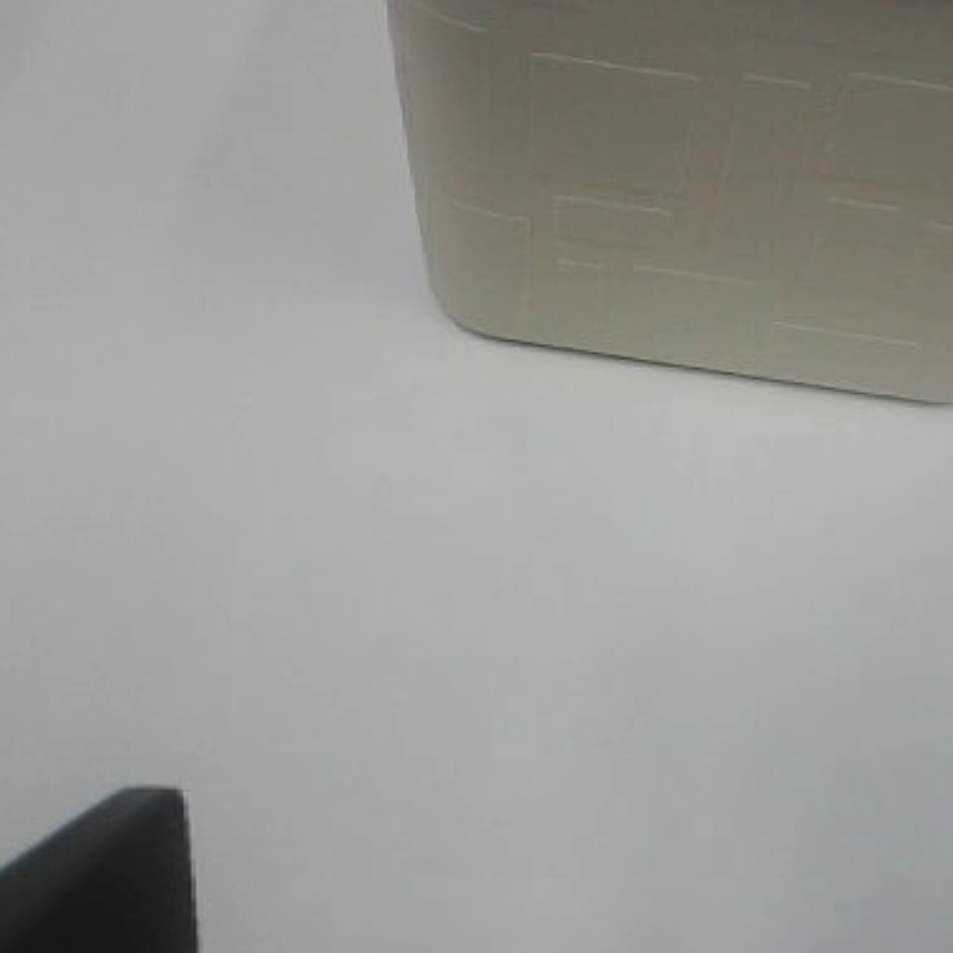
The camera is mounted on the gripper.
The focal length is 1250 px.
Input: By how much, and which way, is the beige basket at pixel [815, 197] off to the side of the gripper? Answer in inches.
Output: 2.6 in right
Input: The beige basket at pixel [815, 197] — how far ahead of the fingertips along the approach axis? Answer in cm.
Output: 28.6 cm
